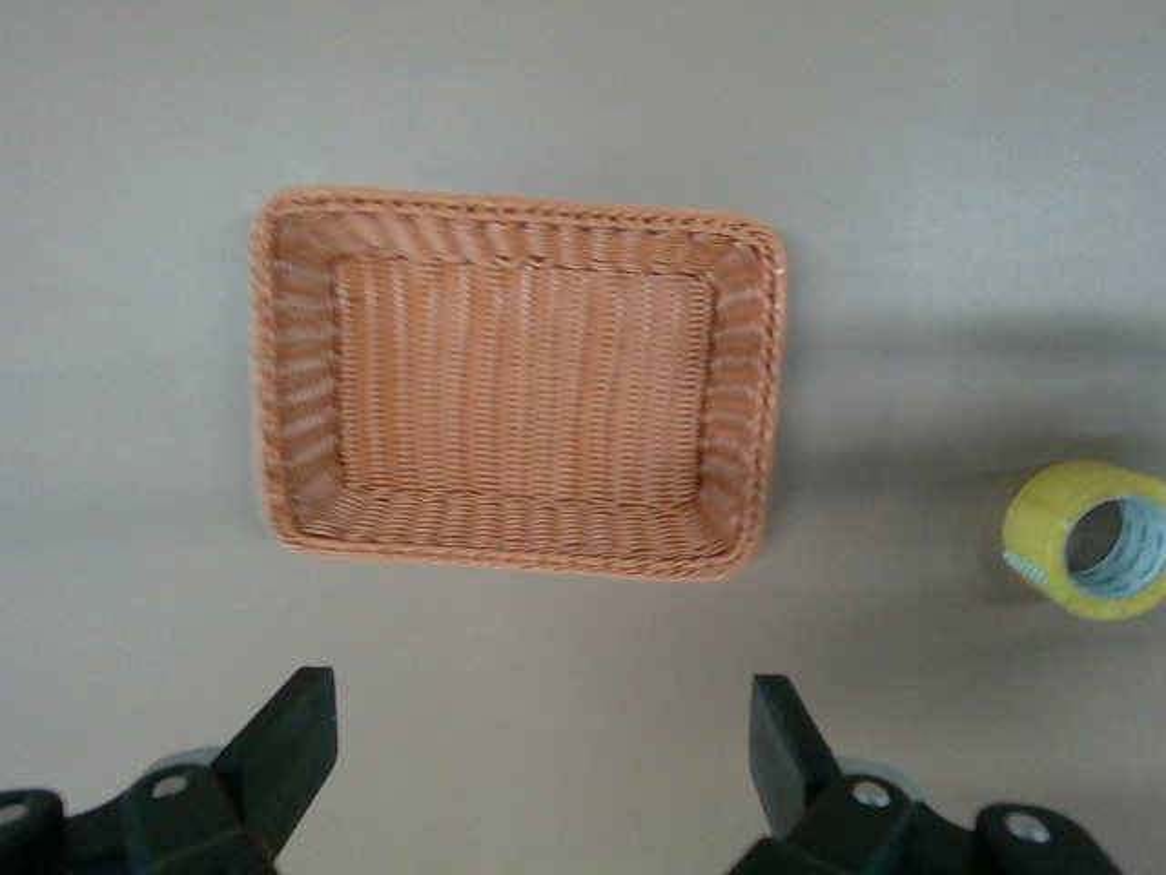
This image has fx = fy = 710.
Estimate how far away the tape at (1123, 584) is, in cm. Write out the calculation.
True size ≈ 11.5 cm
Edges: (1084, 462), (1084, 617)
Size in the image = 617 - 462 = 155 px
Distance from the camera = focal length · true size / size in the image = 710 · 11.5 / 155 = 52.7 cm
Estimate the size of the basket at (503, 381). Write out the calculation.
True size ≈ 34.7 cm
Edges: (256, 365), (777, 402)
Size in the image = √((777 - 256)² + (402 - 365)²) = 522 px
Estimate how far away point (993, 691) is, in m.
0.578
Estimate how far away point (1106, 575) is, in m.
0.545
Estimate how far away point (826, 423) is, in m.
0.533
